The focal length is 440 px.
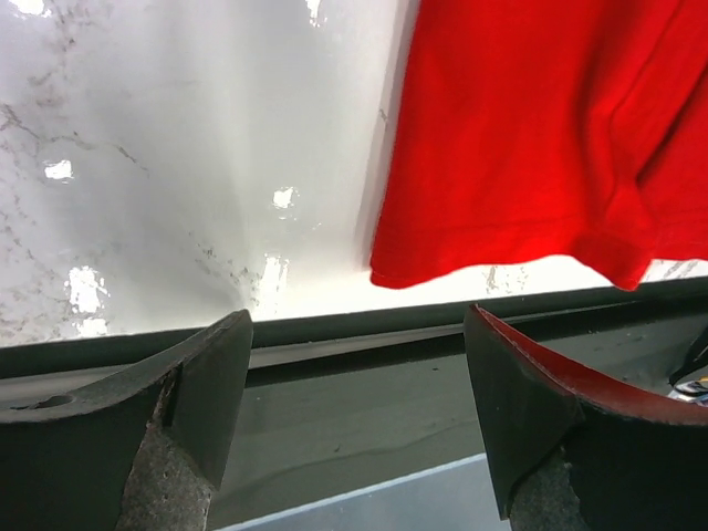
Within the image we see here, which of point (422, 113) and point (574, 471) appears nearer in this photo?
point (574, 471)

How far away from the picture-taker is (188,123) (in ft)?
0.36

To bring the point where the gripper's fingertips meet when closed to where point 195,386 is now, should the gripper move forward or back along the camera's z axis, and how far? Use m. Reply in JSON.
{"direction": "back", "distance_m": 0.051}

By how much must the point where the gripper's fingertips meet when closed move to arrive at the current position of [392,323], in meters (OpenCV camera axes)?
(0.016, 0.007, 0.046)

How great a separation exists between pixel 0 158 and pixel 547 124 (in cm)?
15.6

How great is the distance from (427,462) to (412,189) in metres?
0.22

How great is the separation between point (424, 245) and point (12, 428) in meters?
0.13

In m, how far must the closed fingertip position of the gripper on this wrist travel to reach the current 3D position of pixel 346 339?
0.04

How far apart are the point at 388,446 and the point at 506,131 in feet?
0.63

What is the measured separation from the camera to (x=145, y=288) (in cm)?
13.6

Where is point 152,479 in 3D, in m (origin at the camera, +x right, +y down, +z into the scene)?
(-0.038, 0.039, 0.079)

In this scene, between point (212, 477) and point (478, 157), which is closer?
point (212, 477)

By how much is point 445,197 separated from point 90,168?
0.10 metres

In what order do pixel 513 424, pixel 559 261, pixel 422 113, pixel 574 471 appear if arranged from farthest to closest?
pixel 559 261 → pixel 422 113 → pixel 513 424 → pixel 574 471

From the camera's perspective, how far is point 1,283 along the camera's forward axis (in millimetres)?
118

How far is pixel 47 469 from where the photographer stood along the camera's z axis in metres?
0.05

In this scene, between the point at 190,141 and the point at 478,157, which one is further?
the point at 478,157

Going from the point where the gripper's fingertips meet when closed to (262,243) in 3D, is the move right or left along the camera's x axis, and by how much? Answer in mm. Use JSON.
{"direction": "left", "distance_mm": 30}

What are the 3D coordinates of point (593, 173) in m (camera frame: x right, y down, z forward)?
(0.084, -0.034, 0.155)

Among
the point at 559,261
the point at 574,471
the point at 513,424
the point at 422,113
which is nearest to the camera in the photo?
the point at 574,471

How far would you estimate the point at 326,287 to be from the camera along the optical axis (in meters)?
0.17

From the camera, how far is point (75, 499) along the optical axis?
0.06 metres

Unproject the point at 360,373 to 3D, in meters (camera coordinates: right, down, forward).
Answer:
(0.000, 0.050, 0.203)

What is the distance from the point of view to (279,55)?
0.359 ft

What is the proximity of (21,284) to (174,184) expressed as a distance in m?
0.05

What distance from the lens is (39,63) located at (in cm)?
9.3

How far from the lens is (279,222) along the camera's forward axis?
0.14 m
